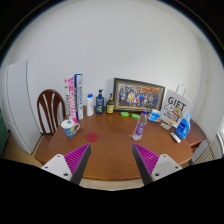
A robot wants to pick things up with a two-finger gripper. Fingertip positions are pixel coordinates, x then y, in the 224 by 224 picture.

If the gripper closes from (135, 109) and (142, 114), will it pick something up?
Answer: No

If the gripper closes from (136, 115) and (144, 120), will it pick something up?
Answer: No

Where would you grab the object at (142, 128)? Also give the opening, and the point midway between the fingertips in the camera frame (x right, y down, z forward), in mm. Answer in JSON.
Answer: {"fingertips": [[139, 113], [147, 118]], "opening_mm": 63, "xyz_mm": [195, 26, 524]}

